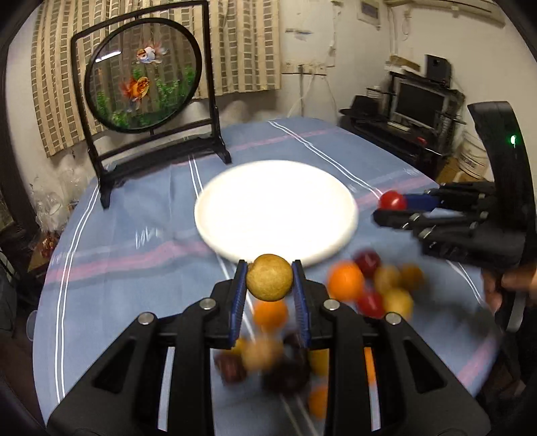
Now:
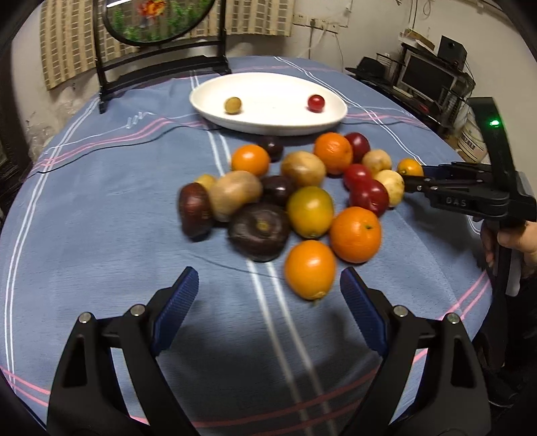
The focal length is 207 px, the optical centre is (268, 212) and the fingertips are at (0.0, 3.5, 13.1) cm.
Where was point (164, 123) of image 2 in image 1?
[173, 251]
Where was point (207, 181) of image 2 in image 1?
[239, 346]
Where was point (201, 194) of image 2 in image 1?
[236, 361]
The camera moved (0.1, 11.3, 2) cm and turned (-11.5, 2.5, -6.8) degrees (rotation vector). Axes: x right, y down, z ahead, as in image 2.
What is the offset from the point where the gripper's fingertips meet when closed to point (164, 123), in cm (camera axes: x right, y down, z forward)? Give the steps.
In image 1: (173, 251)
Lens distortion: too large to triangulate
Depth by eye ≈ 25.1 cm
Right of the camera ≈ -14.9 cm
Down from the camera ≈ -12.9 cm
From the fingertips = (right, down, depth) − fingertips = (-14.9, -12.9, 25.1) − (0.0, 3.5, 13.1) = (-14.9, -16.4, 12.0) cm
Between the fingers? no
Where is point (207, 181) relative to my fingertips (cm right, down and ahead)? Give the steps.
In image 1: (239, 346)
Lens distortion: too large to triangulate
Depth by eye ≈ 17.0 cm
Right of the camera ≈ -5.2 cm
Down from the camera ≈ -2.7 cm
From the fingertips = (right, down, depth) − fingertips = (-5.2, -2.7, 17.0) − (0.0, 3.5, 13.1) = (-5.2, -6.2, 3.9) cm
Between the fingers? no
